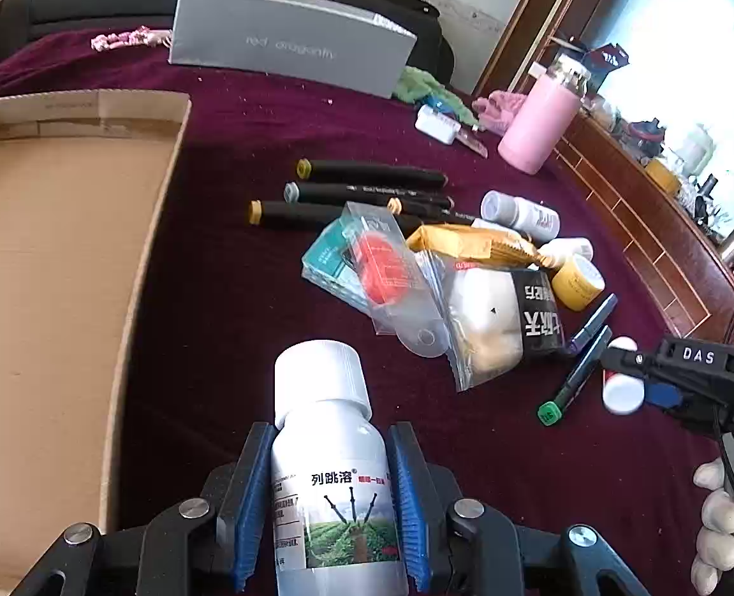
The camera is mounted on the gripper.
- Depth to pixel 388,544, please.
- 7.8 centimeters
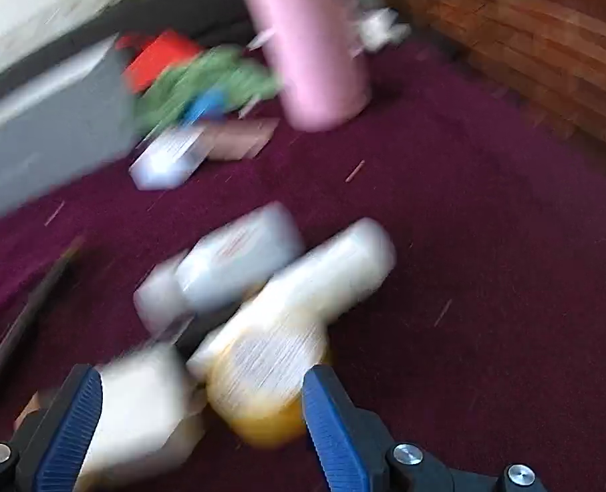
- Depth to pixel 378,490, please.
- 7.0 centimeters
